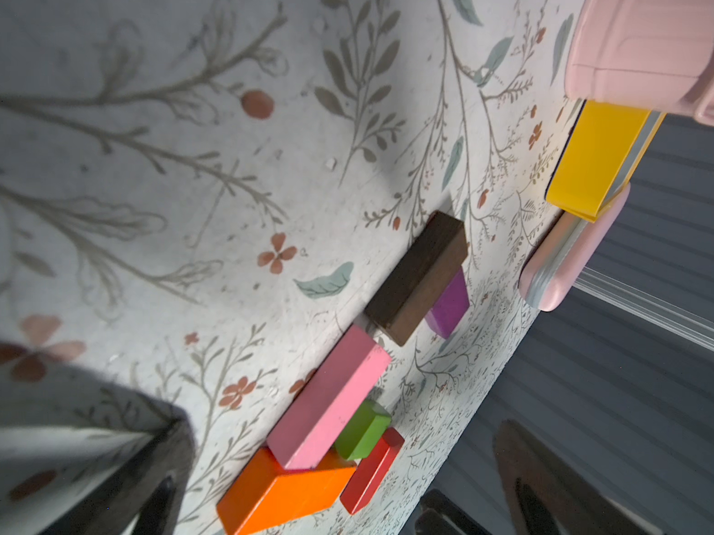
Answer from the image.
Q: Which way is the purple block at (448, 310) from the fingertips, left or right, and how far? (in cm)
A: Roughly 6.1 cm right for the purple block at (448, 310).
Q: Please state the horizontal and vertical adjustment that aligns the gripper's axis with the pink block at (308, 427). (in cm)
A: To line the gripper up with the pink block at (308, 427) in its own frame, it should move 1.6 cm left and 2.7 cm down.
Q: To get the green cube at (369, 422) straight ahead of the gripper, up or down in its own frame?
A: In the tool frame, pointing straight at the green cube at (369, 422) requires the gripper to move down.
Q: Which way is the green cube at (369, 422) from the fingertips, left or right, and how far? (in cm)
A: Roughly 1.3 cm right for the green cube at (369, 422).
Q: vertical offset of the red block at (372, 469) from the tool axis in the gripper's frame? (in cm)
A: In the gripper's frame, the vertical correction needed to align with the red block at (372, 469) is 14.8 cm down.
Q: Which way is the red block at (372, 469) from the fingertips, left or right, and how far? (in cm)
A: Roughly 2.0 cm right for the red block at (372, 469).
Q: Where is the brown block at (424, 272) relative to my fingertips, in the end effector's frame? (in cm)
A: The fingertips will meet the brown block at (424, 272) after a gripper-frame move of 3.5 cm right, 2.1 cm up and 6.0 cm forward.
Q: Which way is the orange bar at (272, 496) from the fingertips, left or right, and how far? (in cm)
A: Roughly 3.0 cm left for the orange bar at (272, 496).
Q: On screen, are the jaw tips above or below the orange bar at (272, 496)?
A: The jaw tips appear above the orange bar at (272, 496) in the picture.
